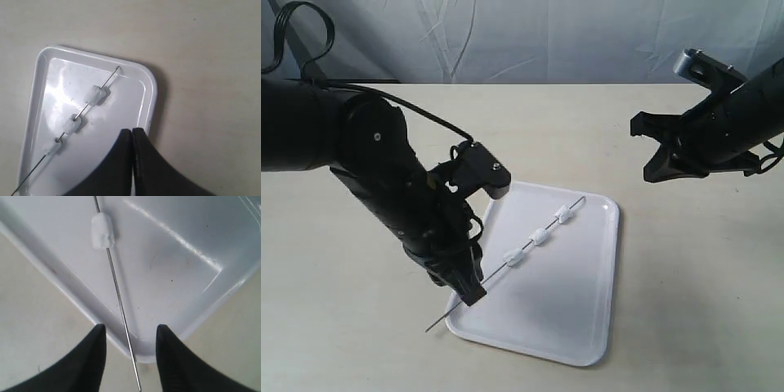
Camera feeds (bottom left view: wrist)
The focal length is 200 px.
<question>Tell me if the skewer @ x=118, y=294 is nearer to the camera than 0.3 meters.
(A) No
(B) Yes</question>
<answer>(B) Yes</answer>
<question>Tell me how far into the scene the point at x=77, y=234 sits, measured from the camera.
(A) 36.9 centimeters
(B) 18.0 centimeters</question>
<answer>(B) 18.0 centimeters</answer>
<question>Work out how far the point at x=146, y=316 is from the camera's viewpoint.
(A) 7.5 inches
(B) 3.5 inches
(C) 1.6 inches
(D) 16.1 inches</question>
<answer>(A) 7.5 inches</answer>
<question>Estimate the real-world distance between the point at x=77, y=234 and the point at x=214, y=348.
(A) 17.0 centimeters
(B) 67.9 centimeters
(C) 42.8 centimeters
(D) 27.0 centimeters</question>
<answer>(A) 17.0 centimeters</answer>
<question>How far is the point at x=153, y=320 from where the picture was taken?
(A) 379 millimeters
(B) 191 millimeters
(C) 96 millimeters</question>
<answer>(B) 191 millimeters</answer>
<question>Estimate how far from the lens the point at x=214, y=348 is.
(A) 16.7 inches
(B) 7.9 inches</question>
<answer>(B) 7.9 inches</answer>
